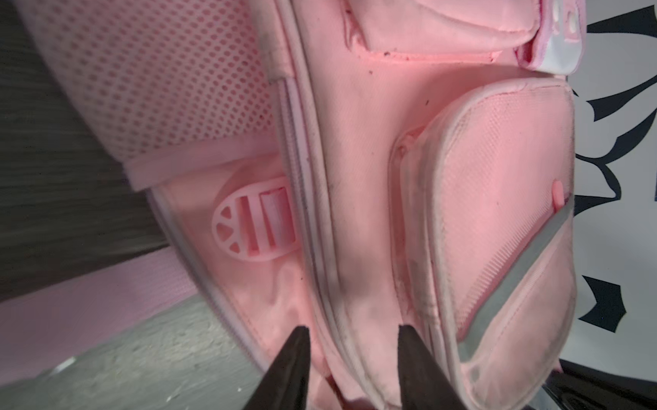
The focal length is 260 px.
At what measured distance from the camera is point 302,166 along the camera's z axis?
3.55 inches

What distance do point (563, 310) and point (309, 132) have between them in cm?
20.8

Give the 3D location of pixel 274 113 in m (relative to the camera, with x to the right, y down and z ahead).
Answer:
(-0.018, -0.029, 0.088)

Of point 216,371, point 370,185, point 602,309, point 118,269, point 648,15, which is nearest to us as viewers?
point 370,185

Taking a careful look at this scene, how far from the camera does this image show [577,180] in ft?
1.649

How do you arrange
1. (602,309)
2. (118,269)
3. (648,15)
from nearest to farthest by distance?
(118,269)
(648,15)
(602,309)

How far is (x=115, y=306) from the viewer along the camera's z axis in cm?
12.5

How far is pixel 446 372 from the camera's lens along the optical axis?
11.1cm

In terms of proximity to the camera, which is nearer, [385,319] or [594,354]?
[385,319]

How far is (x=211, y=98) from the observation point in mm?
100

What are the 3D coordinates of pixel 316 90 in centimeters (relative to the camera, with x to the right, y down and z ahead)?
(-0.4, -3.5, 8.4)

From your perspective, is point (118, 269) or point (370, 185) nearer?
point (370, 185)

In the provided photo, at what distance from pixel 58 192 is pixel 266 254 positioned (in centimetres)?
8.3

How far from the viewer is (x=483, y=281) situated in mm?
124

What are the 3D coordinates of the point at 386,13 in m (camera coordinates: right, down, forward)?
(0.020, -0.060, 0.083)

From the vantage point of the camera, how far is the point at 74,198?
0.114 m

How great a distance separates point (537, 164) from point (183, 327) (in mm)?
227

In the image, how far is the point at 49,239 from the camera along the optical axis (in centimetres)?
11.1

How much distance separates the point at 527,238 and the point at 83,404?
239mm

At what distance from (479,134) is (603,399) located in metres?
0.169

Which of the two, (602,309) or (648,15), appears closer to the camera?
(648,15)

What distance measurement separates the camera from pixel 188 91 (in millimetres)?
97

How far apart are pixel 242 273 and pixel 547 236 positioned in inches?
7.43
